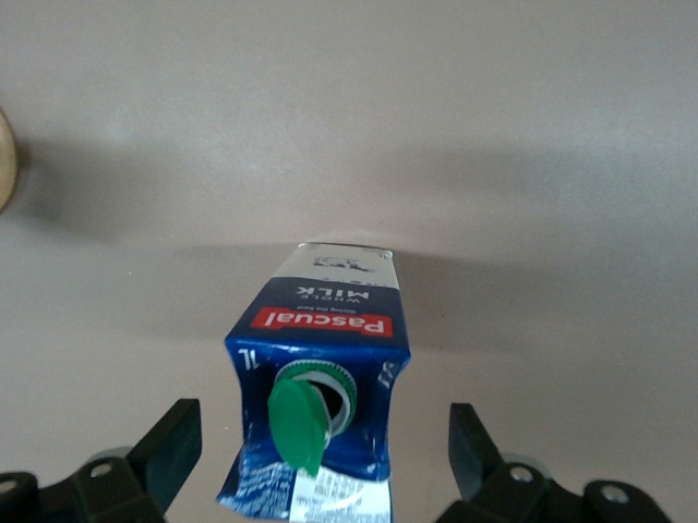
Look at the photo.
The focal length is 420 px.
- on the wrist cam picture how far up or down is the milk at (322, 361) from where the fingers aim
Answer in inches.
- up: 1.2 in
